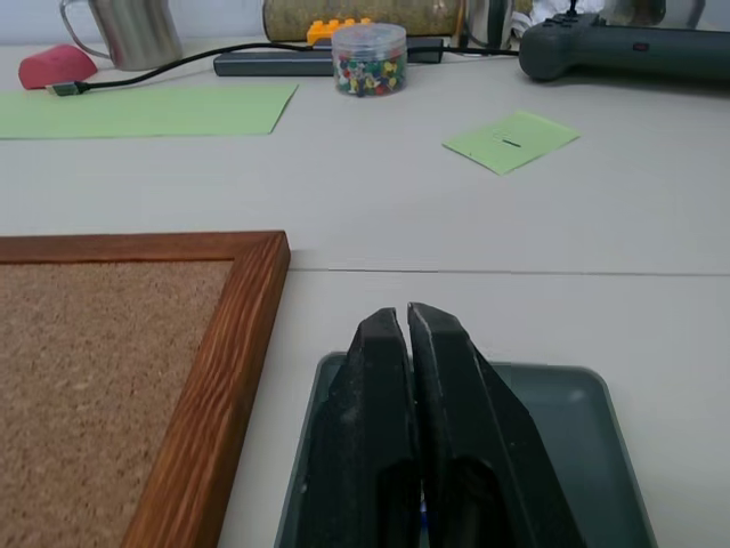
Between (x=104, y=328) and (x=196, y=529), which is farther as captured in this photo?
(x=104, y=328)

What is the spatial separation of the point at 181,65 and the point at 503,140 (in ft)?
1.134

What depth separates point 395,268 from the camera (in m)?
0.204

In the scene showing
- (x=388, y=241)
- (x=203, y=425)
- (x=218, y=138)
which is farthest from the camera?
(x=218, y=138)

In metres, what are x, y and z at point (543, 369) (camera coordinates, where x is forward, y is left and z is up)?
(0.147, -0.061, -0.031)

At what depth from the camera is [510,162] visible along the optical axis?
0.906ft

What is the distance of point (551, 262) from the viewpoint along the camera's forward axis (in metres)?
0.204

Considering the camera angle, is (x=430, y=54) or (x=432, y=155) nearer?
(x=432, y=155)

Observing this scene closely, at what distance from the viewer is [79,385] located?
148 mm

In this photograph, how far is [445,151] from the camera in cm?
29.1

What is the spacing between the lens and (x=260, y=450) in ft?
0.458

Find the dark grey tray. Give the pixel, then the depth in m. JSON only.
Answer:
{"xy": [577, 404], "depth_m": 0.139}

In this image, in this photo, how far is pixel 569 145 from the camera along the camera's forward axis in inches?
11.39

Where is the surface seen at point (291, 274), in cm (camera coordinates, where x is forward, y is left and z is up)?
(20.2, 3.0, 0.0)

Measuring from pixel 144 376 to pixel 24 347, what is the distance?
0.052 m

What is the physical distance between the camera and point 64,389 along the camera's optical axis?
0.482 feet

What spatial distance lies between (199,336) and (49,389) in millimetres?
50

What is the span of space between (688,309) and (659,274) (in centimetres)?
2.2
